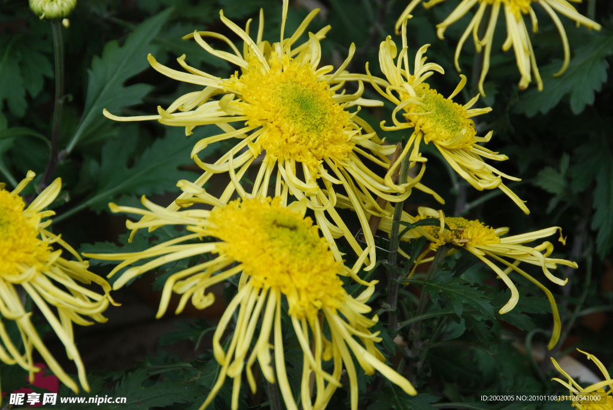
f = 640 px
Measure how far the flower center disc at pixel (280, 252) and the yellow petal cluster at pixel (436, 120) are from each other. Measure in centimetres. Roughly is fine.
Best guess: 6 cm.
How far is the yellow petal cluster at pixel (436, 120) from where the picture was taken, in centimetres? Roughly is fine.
I'd say 18 cm.
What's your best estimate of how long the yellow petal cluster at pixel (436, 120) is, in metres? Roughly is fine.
It measures roughly 0.06 m.
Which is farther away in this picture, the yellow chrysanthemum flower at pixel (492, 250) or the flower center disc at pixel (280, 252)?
Farther: the yellow chrysanthemum flower
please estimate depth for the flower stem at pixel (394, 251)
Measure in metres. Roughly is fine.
About 0.18 m.
